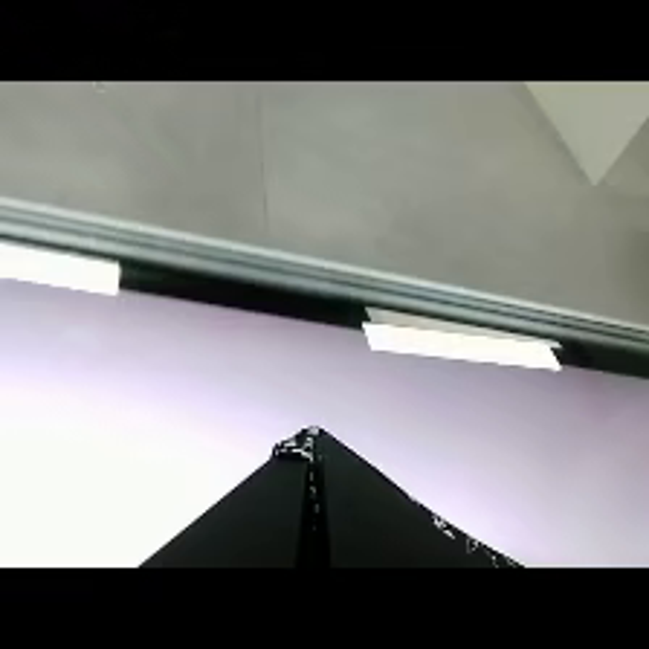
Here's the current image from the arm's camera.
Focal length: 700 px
The camera depth at point 418,551 is 10.7 cm.
From the viewpoint of this photo, point 386,543 is 11.0 cm away.
Along the camera's viewing axis, point 325,491 is 13.4 cm out.
In this image, the depth of point 421,520 is roughly 11.8 cm.
Weighing point 152,268 against point 102,496 for camera distance, the nearer is point 102,496.
The Euclidean distance from point 421,520 to point 152,268 measures 66.0 cm.
